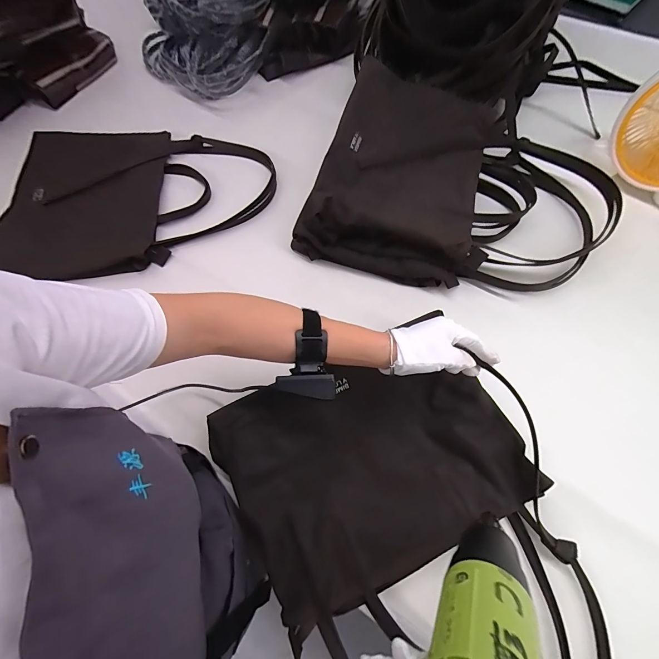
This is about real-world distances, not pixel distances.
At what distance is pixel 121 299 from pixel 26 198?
59.1 cm

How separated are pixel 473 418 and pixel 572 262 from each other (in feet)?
1.09

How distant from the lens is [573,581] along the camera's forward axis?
0.39 m

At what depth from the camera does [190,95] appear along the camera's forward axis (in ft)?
2.56

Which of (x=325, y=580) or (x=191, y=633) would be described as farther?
(x=325, y=580)

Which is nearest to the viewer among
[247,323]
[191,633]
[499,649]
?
[499,649]

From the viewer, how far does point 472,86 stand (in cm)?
65.8

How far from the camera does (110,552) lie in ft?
0.66

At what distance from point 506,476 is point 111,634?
0.43 meters

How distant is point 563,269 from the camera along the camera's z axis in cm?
53.3

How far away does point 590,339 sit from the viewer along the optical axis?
506 millimetres

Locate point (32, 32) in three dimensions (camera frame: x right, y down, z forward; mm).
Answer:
(-612, -611, 648)

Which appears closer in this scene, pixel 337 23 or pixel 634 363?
pixel 634 363

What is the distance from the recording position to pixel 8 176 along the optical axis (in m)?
0.76

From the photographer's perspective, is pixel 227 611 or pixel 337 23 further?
pixel 337 23

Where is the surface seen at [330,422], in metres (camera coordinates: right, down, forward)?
(0.002, 0.133, 0.452)

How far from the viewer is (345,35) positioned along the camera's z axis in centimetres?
83.5

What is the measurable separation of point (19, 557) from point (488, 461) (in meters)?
0.46

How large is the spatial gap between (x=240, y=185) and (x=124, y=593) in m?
0.65

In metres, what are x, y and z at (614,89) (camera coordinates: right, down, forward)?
(0.644, -0.544, 0.713)

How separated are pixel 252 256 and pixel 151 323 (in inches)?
14.88

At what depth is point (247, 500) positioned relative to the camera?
1.365ft

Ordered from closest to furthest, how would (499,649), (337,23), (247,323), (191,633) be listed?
(499,649), (191,633), (247,323), (337,23)
